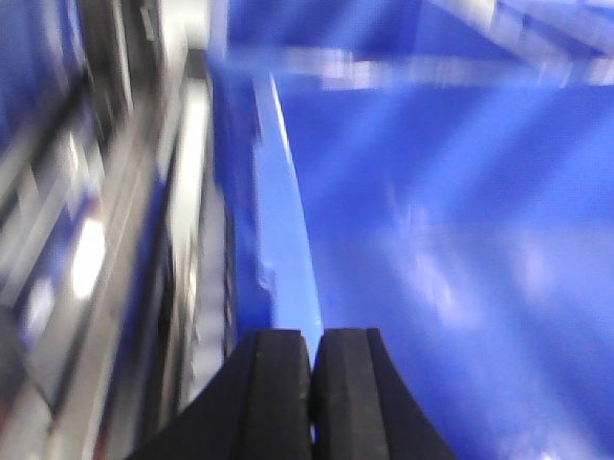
The distance of the blue bin located at (483, 247) from point (426, 27) is about 0.414 m.
In this image, the depth of point (527, 157) is roughly 0.473 m.
From where the picture was taken, point (470, 231) is about 0.516 m away.
The blue bin located at (483, 247) has a depth from the camera of 0.501 m.
Relative to the camera, point (267, 240) sits at a depth of 0.222 m.
Point (426, 27) appears at a camera distance of 0.766 m.
Point (306, 153) appears at a camera distance of 0.444 m.
The camera is separated from point (323, 314) by 0.422 m.
